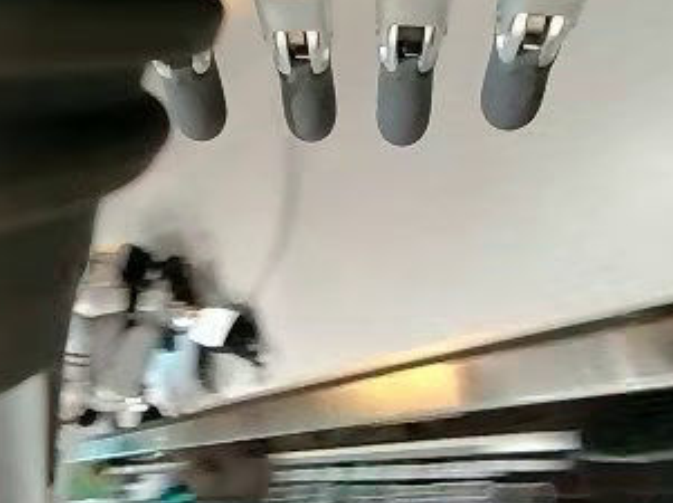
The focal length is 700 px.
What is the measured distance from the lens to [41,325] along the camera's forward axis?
62mm

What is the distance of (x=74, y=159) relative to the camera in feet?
0.18

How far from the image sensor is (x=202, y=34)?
62 millimetres

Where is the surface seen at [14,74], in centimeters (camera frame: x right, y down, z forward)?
(-2.2, -1.2, 4.9)

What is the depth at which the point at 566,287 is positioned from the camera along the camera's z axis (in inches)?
6.73

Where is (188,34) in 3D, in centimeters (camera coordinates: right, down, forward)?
(-1.2, -1.8, 6.0)

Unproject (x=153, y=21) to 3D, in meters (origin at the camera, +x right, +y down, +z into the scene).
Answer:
(-0.014, -0.017, 0.055)

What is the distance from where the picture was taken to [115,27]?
53 millimetres

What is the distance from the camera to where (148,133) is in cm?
6.1

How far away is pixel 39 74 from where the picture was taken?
50 mm

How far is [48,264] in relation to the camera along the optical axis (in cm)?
6.0

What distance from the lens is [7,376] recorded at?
0.203ft
